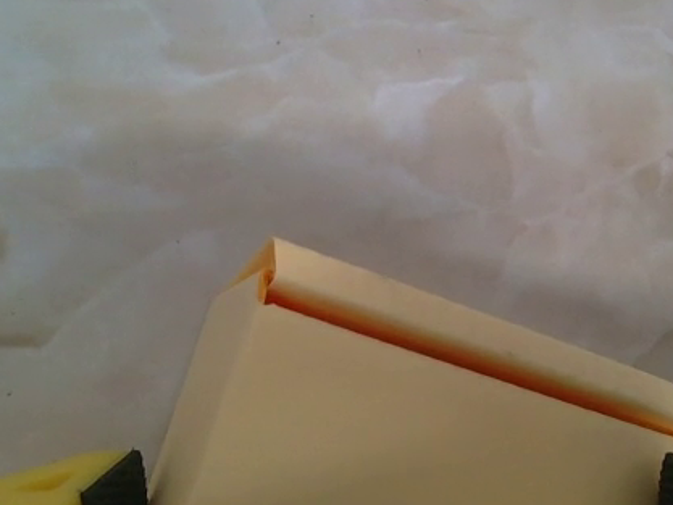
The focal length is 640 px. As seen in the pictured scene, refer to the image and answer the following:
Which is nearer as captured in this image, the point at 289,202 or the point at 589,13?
the point at 289,202

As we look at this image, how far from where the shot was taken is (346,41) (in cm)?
12.8

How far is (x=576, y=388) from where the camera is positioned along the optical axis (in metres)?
0.091

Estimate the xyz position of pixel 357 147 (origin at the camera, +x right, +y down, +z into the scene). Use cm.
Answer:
(0.4, -2.1, 12.6)

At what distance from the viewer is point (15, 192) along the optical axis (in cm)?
10.8

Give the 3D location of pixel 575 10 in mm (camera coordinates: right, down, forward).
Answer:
(57, -58, 147)

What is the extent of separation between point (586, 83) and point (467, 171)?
41mm

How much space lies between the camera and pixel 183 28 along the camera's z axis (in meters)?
0.119

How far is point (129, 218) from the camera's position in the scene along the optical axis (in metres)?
0.112

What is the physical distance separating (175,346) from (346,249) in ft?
0.116

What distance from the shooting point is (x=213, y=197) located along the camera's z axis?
11.7cm

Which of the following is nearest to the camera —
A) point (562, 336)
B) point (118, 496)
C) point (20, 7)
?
point (118, 496)

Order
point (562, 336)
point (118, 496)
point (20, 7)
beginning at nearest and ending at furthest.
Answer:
point (118, 496), point (20, 7), point (562, 336)

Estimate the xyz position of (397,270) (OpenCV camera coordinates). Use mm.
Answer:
(12, 3, 125)

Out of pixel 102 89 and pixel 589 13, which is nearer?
pixel 102 89

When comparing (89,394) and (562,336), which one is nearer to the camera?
(89,394)

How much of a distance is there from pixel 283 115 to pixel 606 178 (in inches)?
3.00

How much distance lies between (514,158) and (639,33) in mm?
53

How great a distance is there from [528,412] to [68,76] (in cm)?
9.3

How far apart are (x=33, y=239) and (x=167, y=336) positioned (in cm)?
2.6

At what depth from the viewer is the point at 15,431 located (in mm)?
103

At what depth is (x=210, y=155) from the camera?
0.385 ft

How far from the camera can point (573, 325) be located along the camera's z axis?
5.33 inches
